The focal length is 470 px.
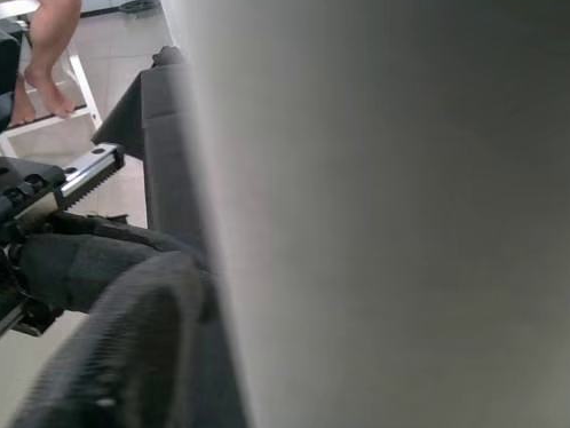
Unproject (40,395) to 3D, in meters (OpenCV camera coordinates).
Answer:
(-0.032, 0.024, 0.060)

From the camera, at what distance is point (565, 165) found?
4.9 cm

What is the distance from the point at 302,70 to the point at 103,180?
0.15m

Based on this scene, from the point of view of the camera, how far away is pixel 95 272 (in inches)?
5.10

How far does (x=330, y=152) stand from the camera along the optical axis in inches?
2.03

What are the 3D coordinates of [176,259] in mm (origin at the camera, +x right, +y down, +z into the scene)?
(-22, 9, 92)

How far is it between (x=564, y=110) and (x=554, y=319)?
0.089ft

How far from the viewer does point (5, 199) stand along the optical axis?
0.14m

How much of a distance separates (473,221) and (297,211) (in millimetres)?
20

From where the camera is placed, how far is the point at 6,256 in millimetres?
135

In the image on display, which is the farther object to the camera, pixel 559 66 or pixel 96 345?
pixel 96 345

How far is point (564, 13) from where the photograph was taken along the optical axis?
0.04m

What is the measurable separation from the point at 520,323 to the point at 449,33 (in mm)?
37

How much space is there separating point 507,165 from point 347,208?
17mm

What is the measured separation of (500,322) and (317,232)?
0.085ft

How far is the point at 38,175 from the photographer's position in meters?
0.15

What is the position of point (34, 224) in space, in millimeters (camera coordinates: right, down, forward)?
(-80, 3, 145)

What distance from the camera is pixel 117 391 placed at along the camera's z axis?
6.1 cm

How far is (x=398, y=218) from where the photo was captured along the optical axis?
0.05m
